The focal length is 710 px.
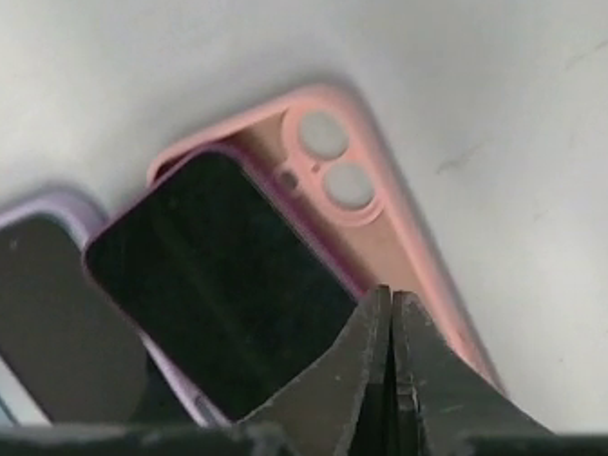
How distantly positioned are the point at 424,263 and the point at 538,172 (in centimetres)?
4.6

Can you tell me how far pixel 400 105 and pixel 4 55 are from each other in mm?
131

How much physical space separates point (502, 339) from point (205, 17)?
0.444 ft

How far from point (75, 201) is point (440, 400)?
0.20 m

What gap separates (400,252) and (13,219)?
5.31 inches

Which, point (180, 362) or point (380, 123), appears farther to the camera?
point (180, 362)

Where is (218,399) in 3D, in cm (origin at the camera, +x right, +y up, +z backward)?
(-2.9, -5.9, -25.1)

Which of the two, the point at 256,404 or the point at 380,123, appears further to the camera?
the point at 256,404

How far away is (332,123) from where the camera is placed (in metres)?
0.21

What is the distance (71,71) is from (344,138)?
0.298 ft

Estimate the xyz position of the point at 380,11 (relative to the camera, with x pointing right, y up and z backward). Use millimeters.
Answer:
(21, 59, -191)

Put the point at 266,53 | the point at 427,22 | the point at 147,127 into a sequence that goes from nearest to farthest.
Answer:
the point at 427,22 → the point at 266,53 → the point at 147,127

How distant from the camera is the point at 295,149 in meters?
0.22

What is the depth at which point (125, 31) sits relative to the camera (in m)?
0.22

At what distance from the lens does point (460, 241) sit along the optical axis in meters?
0.21

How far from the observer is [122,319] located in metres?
0.26

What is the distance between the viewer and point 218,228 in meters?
0.22

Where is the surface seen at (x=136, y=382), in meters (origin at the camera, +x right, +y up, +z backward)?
(-0.061, -0.057, -0.272)

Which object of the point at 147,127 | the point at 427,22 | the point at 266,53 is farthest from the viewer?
the point at 147,127

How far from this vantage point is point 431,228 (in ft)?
0.71

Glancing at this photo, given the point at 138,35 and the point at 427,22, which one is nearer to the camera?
the point at 427,22

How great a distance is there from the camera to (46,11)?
22.7cm

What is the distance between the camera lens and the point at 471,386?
9.0cm
